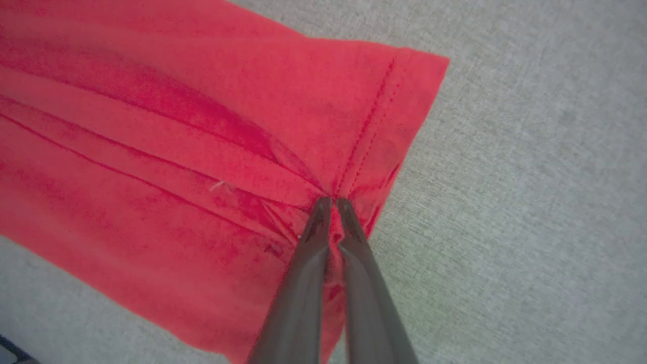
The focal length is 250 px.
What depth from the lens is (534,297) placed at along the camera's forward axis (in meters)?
0.105

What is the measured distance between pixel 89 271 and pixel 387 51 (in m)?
0.157

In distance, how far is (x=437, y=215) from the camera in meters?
0.105

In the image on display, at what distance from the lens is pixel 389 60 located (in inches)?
3.71

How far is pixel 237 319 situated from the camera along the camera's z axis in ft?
0.340

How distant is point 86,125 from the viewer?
4.02 inches

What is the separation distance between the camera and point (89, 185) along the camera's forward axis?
10.5 centimetres

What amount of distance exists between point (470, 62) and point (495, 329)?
0.379 ft

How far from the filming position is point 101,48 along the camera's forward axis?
100mm

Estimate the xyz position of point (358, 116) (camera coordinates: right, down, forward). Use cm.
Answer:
(1.3, -2.5, 9.7)

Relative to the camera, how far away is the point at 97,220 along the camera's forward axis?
0.105 m

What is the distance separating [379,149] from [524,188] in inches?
2.64

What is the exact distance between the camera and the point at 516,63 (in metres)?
0.108

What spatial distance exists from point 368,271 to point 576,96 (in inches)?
4.98

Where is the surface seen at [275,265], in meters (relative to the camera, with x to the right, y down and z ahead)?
(-0.020, 0.035, 0.101)

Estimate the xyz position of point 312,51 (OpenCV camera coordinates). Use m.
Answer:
(-0.005, -0.049, 0.095)

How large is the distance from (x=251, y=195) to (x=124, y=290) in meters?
0.072

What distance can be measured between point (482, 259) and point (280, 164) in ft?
0.307
